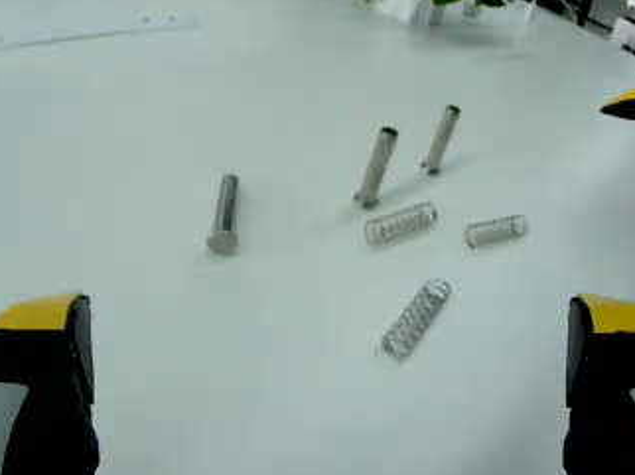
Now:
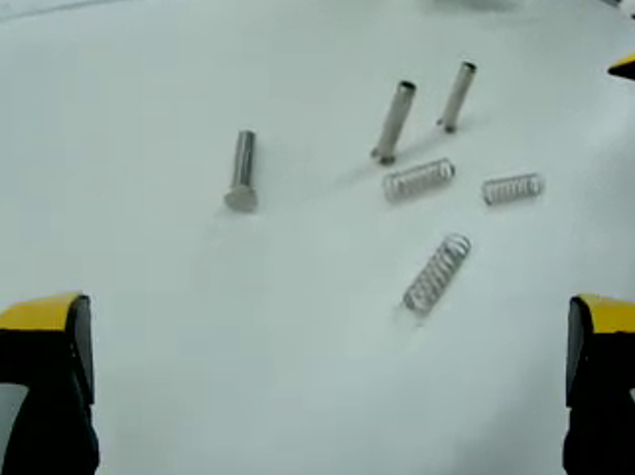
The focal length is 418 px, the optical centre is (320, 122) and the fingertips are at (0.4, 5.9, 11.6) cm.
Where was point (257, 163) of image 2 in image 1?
[239, 208]
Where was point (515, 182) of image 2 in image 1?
[498, 224]
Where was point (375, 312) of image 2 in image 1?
[356, 354]
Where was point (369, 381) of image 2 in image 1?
[349, 420]
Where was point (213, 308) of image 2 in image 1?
[196, 348]
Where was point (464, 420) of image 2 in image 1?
[444, 456]
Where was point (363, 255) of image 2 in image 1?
[344, 299]
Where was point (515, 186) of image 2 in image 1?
[498, 228]
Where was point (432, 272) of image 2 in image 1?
[412, 317]
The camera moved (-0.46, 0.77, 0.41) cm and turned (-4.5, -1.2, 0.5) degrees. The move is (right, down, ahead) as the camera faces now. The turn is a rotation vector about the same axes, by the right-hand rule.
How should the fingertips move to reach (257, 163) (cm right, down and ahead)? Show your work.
Same point in image 1: (239, 208)
Lens distortion: too large to triangulate
Estimated depth: about 25.6 cm
Right of the camera = (x - centre x) * depth / focal length = (257 - 320) * 25.6 / 418 = -3.9 cm
Down from the camera = (y - centre y) * depth / focal length = (163 - 122) * 25.6 / 418 = 2.5 cm
From the fingertips = (right, down, depth) - fingertips = (-3.9, 2.5, 25.6) - (0.4, 5.9, 11.6) = (-4.3, -3.4, 14.0) cm
Between the fingers? no
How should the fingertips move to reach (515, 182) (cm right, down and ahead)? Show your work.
Same point in image 1: (498, 224)
Lens distortion: too large to triangulate
Estimated depth: about 26.7 cm
Right of the camera: about 13.6 cm
Down from the camera: about 4.2 cm
From the fingertips = (right, down, depth) - fingertips = (13.6, 4.2, 26.7) - (0.4, 5.9, 11.6) = (13.2, -1.7, 15.1) cm
Between the fingers? no
